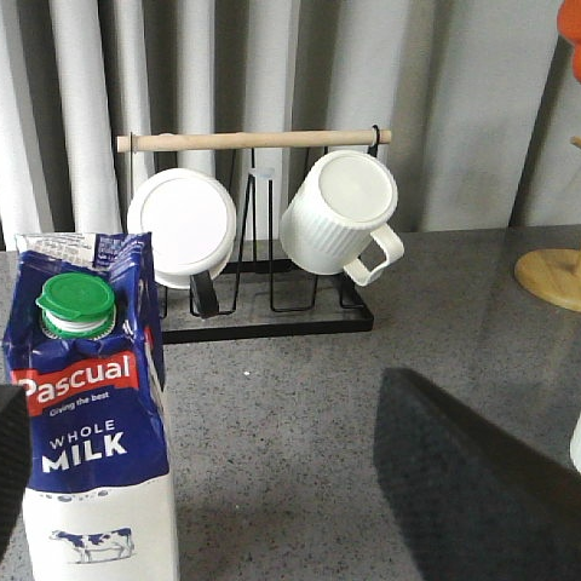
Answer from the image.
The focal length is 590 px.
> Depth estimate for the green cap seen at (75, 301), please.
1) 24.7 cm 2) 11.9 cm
1
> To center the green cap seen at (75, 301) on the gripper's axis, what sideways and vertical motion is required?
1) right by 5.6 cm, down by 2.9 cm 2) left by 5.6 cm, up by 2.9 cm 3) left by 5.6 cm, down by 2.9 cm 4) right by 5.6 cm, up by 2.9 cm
3
